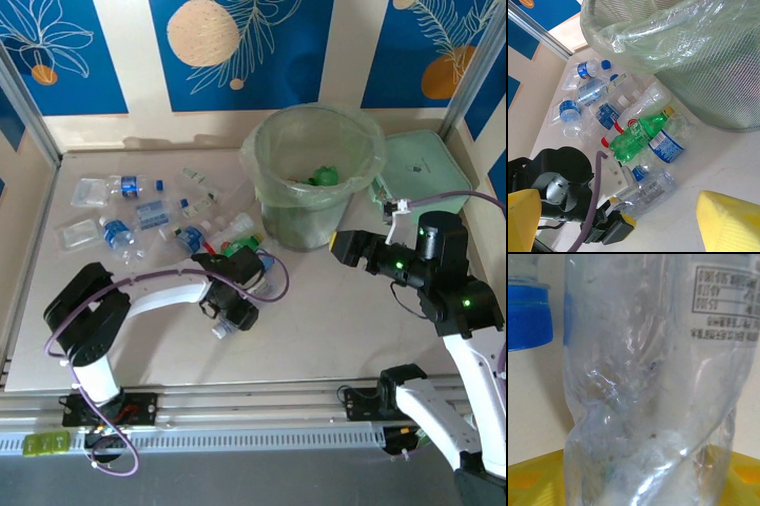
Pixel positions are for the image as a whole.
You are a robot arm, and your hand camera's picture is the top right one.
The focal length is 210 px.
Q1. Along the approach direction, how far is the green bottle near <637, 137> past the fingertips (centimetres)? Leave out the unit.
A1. 30.0

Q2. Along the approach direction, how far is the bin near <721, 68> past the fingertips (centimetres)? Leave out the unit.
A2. 14.6

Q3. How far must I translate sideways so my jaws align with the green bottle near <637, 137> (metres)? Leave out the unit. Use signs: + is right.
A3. +0.041

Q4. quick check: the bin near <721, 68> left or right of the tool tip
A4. right

